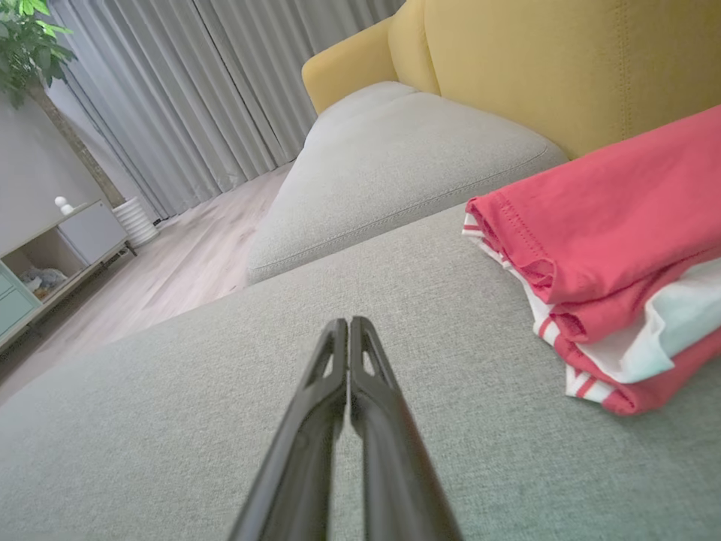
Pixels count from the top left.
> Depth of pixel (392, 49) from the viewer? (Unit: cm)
Looks like 226 centimeters.
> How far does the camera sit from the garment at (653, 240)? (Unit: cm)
I'd say 16 centimeters.
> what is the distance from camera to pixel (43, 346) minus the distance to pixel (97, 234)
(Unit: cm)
Around -63 centimeters, I think.
